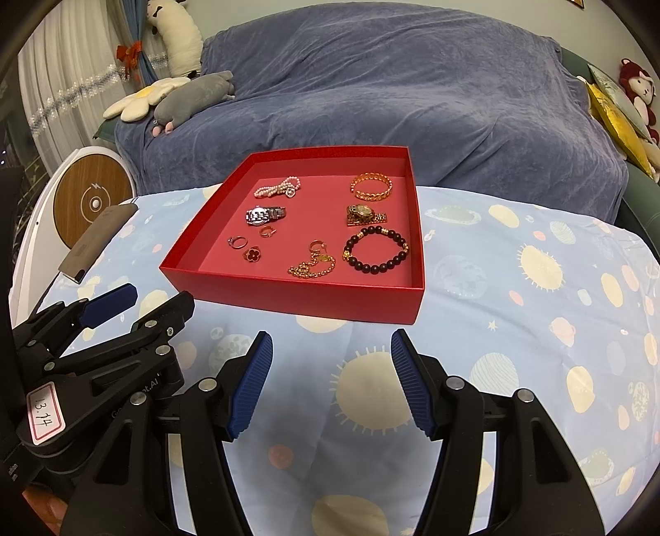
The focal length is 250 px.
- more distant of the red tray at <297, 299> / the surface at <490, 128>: surface at <490, 128>
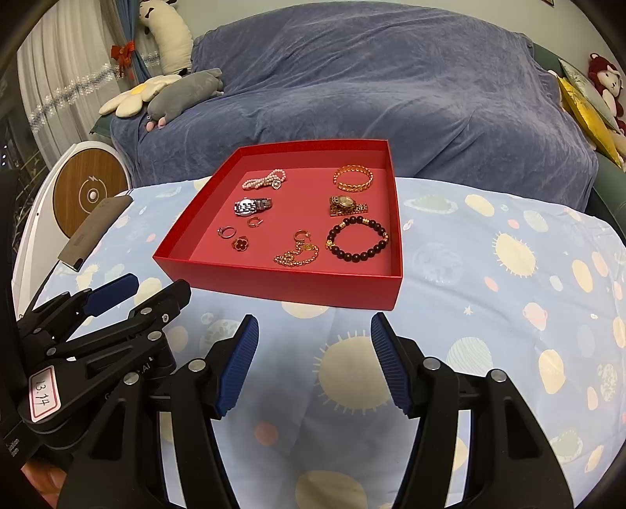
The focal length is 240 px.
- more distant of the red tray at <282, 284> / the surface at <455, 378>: red tray at <282, 284>
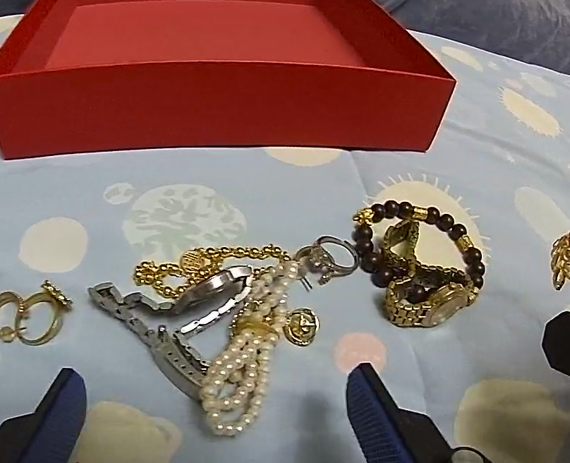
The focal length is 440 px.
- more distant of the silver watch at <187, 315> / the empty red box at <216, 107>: empty red box
